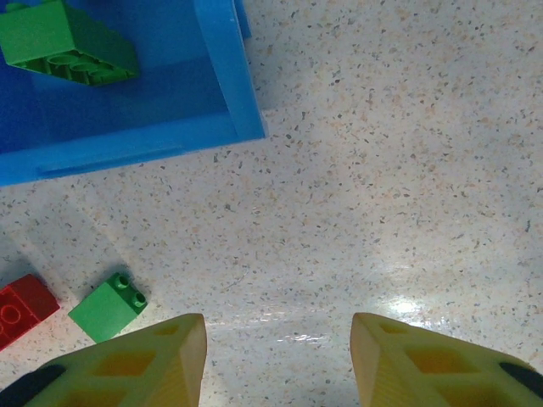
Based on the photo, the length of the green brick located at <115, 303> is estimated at 4 centimetres.
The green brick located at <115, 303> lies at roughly 21 centimetres from the camera.
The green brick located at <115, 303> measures 3 centimetres across.
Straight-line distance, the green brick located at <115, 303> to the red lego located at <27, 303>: 5 centimetres.
